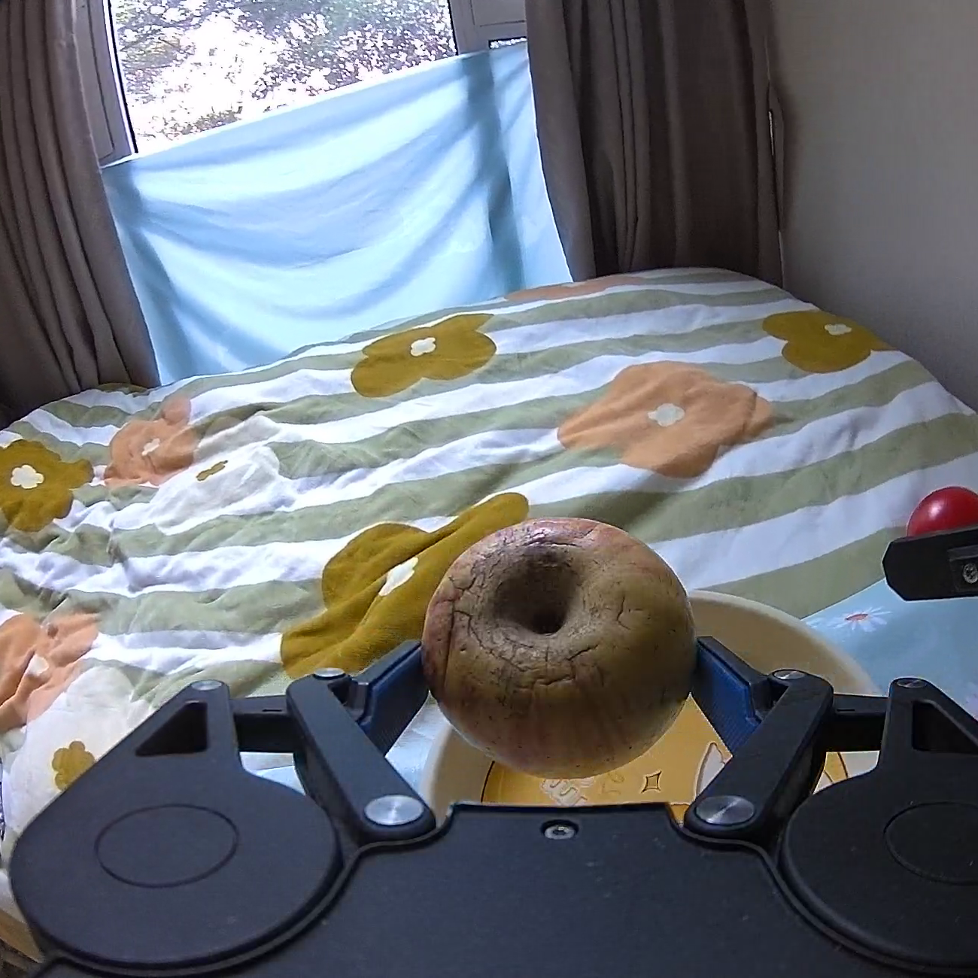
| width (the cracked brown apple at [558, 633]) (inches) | 2.5 |
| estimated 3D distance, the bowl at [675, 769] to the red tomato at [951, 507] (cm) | 15.7 |
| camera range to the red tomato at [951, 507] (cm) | 13.1 |
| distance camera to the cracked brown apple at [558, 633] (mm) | 121 |
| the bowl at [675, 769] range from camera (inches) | 8.8 |
